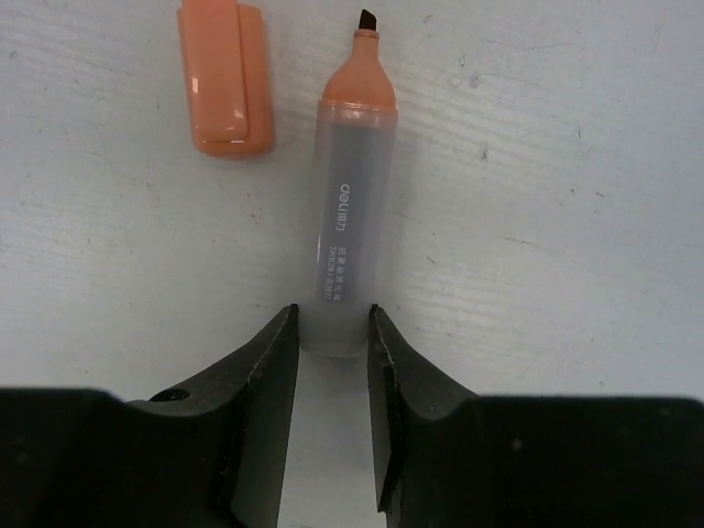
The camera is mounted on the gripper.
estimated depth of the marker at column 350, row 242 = 129mm
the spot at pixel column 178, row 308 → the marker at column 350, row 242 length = 68mm
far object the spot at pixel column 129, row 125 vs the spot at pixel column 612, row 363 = the spot at pixel column 612, row 363
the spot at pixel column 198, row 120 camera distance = 120mm
